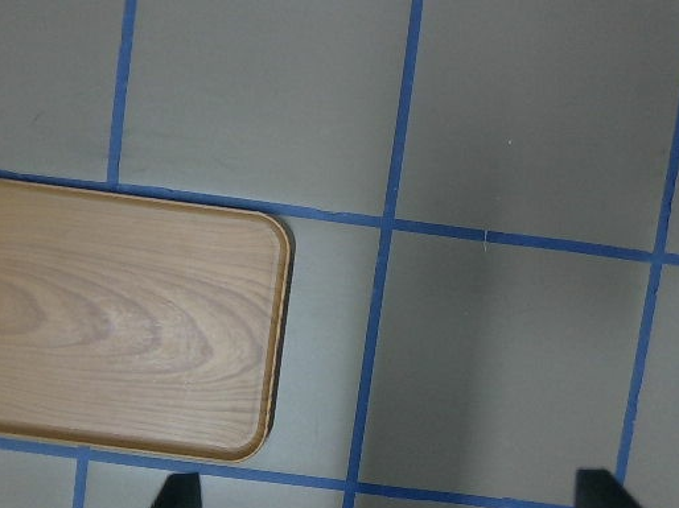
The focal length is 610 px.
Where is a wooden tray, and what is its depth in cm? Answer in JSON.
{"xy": [93, 317], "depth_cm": 53.8}
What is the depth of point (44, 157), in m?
0.530
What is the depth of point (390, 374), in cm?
54.6
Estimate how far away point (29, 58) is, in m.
0.524
